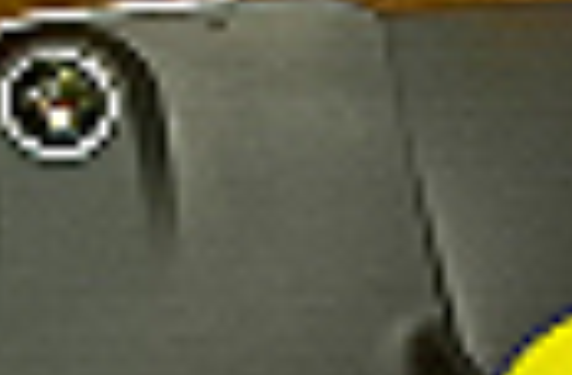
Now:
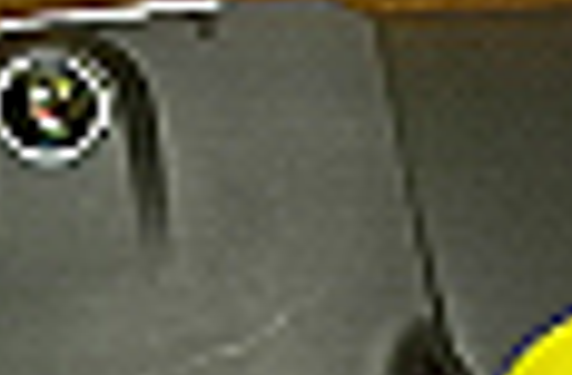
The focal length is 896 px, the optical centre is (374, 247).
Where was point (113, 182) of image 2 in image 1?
[123, 180]
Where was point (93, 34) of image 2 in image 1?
[104, 33]
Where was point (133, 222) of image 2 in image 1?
[143, 219]
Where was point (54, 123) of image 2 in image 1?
[63, 120]
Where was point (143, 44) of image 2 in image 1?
[152, 43]
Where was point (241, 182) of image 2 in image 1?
[250, 179]
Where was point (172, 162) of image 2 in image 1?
[182, 160]
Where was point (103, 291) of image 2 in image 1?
[113, 287]
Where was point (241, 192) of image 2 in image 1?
[250, 189]
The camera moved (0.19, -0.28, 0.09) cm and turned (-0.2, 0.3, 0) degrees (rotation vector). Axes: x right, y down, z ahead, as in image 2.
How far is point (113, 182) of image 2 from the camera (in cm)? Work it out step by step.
In image 1: (123, 180)
Lens distortion: small
Corrected for the turn = (123, 180) rotated by (0.2, -0.3, 0) degrees = (118, 177)
Disparity in x = 118 - 113 = 5 px, too small to triangulate
Depth ≈ 42.9 cm
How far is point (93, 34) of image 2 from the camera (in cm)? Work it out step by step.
In image 1: (104, 33)
Lens distortion: small
Corrected for the turn = (104, 33) rotated by (0.2, -0.3, 0) degrees = (99, 29)
Disparity in x = 99 - 93 = 6 px, too small to triangulate
Depth ≈ 45.0 cm
